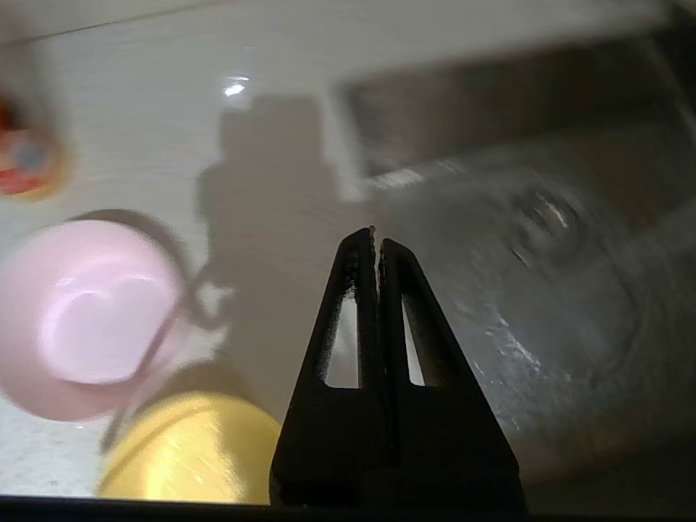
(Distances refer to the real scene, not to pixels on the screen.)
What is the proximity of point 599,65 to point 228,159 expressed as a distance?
335 millimetres

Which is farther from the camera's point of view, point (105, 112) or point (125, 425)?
point (105, 112)

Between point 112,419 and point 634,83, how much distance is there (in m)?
0.498

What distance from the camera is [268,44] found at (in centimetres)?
39.4

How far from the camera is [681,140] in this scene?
41.2 centimetres

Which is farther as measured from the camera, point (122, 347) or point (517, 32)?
point (517, 32)

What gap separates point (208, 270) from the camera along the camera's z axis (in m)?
0.336

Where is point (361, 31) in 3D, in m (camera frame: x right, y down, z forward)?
(0.011, -0.197, 0.407)

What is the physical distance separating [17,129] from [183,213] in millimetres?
115

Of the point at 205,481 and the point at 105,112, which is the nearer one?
the point at 205,481

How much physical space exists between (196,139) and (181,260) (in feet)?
0.325

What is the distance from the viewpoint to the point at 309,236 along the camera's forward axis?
352 mm

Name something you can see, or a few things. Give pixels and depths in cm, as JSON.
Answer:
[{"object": "yellow bowl", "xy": [191, 450], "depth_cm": 28.8}, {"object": "pink bowl", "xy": [79, 320], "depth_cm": 31.1}, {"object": "sink", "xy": [586, 275], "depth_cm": 36.7}]

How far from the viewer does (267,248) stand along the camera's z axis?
1.136 ft

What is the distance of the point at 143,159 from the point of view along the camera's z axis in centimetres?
35.5

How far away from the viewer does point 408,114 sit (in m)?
0.392

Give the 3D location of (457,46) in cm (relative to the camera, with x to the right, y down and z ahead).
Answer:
(9.4, -18.5, 41.3)

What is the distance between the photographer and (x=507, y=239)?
0.369 meters
